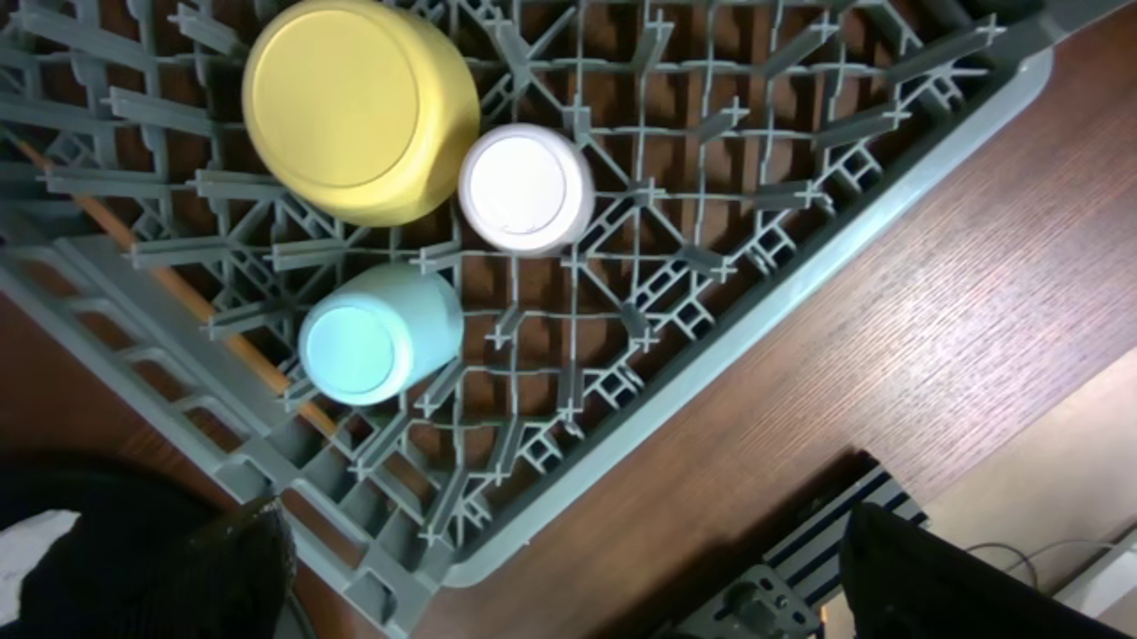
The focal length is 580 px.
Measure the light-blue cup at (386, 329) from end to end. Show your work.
Physical span ≈ 9.6 cm
Endpoints: (309, 378), (452, 288)
Span in pixels = √((452 - 309)² + (378 - 288)²) = 169 px
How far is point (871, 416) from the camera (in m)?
0.391
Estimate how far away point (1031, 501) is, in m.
1.242
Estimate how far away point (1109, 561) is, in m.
1.257
